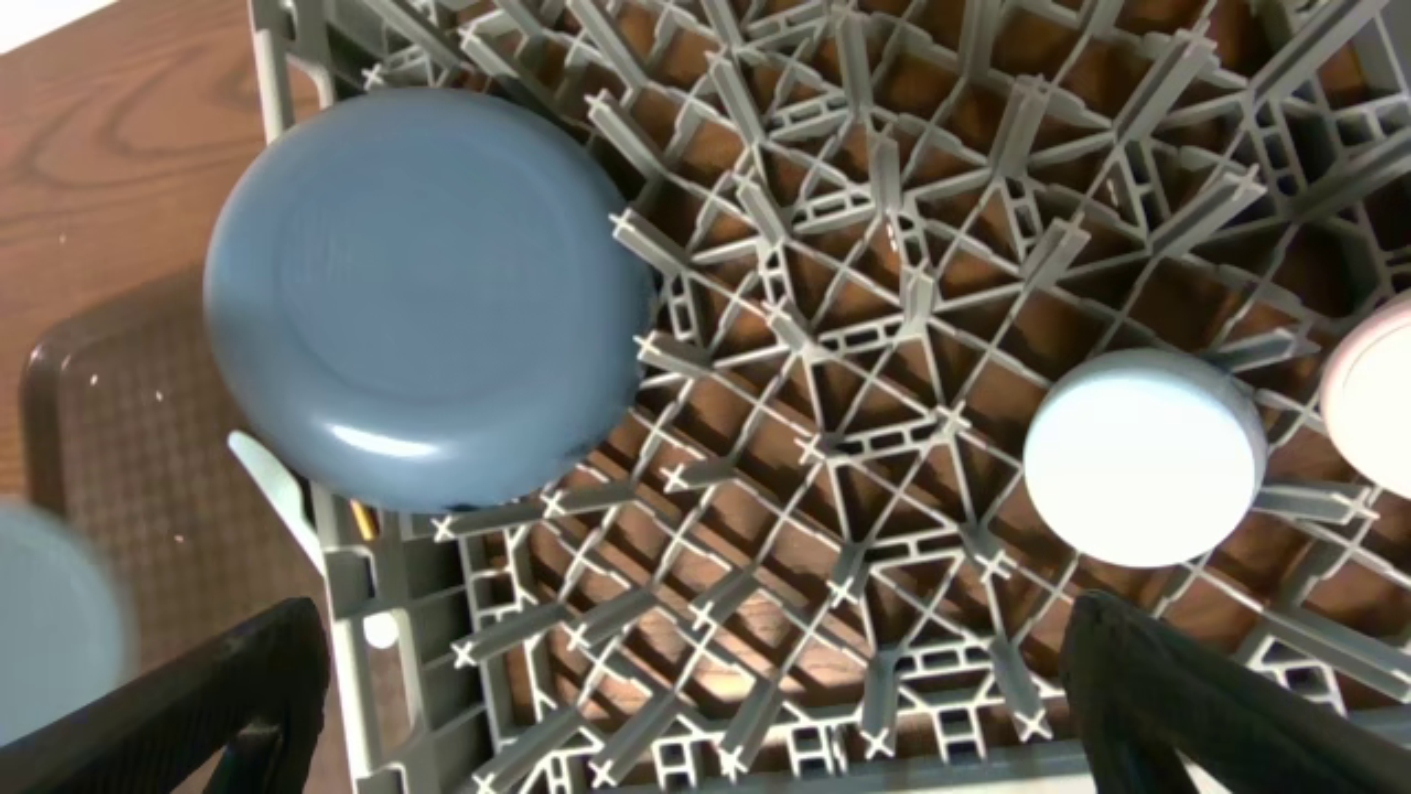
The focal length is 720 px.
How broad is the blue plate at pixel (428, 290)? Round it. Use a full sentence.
The width across the blue plate at pixel (428, 290) works out to 17 cm.

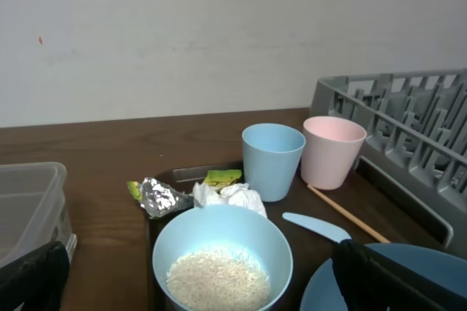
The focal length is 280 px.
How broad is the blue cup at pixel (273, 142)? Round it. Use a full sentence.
The width across the blue cup at pixel (273, 142) works out to 6 cm.

